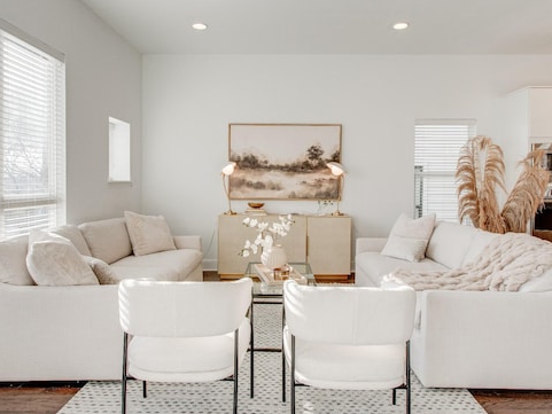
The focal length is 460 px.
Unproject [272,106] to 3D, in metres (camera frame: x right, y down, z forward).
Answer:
(-0.04, -1.31, 6.00)

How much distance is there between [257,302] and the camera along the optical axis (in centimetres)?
302

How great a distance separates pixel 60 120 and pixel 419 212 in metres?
4.43

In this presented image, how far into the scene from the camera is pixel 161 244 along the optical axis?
4.74 meters

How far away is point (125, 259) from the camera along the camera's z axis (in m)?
4.35

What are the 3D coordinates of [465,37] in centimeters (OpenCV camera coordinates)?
(212, -190, 518)

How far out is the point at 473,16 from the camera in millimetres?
4523

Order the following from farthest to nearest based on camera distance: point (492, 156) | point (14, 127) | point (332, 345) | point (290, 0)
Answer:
1. point (492, 156)
2. point (290, 0)
3. point (14, 127)
4. point (332, 345)

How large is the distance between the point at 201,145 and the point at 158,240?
177cm

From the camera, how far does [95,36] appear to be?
4592mm

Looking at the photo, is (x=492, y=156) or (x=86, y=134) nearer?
(x=86, y=134)

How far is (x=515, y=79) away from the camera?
5.91 metres

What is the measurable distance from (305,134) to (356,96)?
81 cm

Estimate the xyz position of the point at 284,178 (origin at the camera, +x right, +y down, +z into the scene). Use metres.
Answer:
(0.11, -0.37, 6.02)

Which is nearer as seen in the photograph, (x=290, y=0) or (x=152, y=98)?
(x=290, y=0)

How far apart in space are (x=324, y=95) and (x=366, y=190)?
136 cm

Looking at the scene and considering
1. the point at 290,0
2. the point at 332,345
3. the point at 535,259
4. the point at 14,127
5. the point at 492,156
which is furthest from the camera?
the point at 492,156

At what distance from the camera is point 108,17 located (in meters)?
4.67

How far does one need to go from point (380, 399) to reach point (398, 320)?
881 millimetres

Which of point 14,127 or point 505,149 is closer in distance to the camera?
point 14,127

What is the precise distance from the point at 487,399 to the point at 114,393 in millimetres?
2072

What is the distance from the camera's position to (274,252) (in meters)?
3.52

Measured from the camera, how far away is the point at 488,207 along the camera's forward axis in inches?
212
